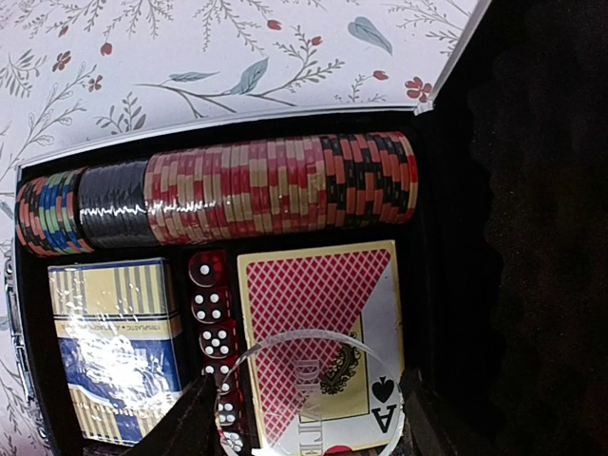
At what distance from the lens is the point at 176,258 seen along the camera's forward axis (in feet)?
0.434

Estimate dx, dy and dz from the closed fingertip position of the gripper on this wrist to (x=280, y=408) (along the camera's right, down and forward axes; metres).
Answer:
(-0.012, 0.023, 0.026)

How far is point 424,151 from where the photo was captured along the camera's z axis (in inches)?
4.85

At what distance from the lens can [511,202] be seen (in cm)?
9.7

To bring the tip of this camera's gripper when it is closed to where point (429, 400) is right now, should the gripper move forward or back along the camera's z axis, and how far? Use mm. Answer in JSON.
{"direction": "back", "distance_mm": 25}

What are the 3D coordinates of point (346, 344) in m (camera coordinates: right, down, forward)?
(0.016, 0.047, 0.123)

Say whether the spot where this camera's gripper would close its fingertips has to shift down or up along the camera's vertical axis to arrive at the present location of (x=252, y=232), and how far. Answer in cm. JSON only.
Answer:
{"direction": "up", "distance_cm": 5.0}

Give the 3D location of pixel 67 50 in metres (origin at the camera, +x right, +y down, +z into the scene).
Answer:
(-0.166, -0.122, 0.160)

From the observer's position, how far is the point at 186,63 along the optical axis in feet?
0.531

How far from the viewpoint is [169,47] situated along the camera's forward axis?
0.163 m

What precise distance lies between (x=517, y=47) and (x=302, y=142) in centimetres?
8.1

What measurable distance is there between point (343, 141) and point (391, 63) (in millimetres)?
86

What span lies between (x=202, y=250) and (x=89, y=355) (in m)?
0.075

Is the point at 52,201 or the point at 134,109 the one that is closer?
the point at 52,201

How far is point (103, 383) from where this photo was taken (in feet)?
0.382

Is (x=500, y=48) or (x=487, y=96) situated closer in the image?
(x=500, y=48)

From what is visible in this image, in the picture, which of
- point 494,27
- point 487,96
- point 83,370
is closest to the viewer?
point 494,27

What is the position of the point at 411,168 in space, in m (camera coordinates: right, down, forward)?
(0.039, -0.021, 0.115)

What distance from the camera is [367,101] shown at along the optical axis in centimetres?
16.4

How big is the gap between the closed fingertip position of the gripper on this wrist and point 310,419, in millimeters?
39

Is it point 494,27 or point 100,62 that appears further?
point 100,62

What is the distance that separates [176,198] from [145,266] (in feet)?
0.114

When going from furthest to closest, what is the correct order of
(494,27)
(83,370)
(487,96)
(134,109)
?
(134,109) → (83,370) → (487,96) → (494,27)

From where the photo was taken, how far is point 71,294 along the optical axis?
4.71 inches

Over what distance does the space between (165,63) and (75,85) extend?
0.217ft

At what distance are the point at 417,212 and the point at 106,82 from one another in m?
0.189

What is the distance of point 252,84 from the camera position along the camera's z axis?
6.39 inches
